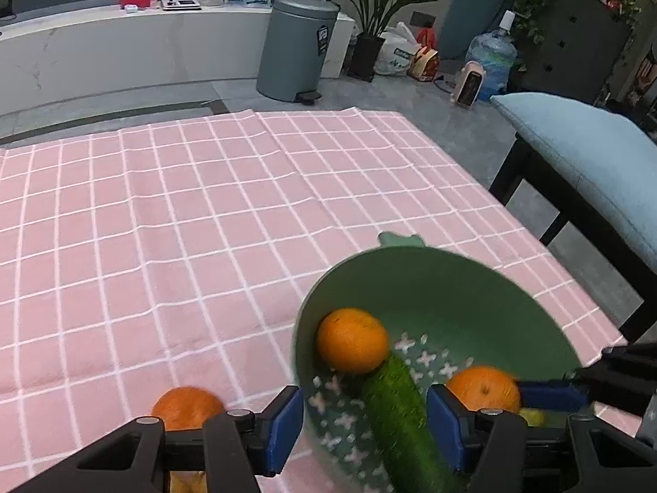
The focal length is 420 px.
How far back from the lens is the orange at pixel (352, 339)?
24.5cm
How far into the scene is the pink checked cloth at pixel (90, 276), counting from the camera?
28.6cm
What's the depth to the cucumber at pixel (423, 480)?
17.3cm
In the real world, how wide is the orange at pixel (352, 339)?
4.4cm
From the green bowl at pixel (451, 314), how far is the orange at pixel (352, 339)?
10.6cm
